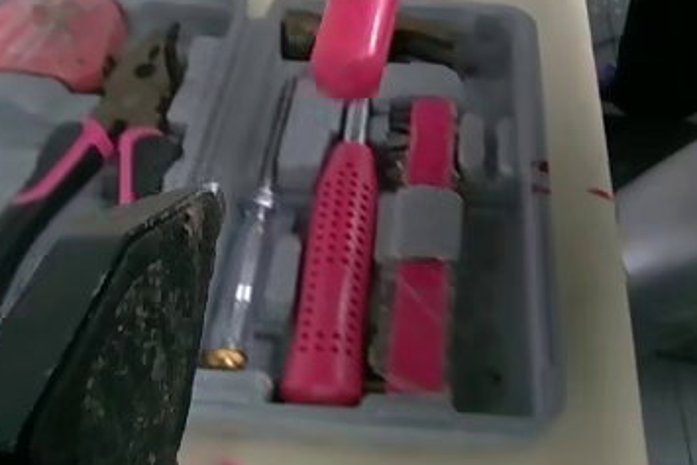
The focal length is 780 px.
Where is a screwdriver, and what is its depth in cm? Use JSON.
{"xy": [328, 344], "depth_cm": 22.6}
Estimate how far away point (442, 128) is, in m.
0.29
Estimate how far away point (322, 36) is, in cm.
21.0
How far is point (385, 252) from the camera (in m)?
0.25
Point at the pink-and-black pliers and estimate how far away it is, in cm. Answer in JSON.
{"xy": [124, 134], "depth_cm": 27.7}
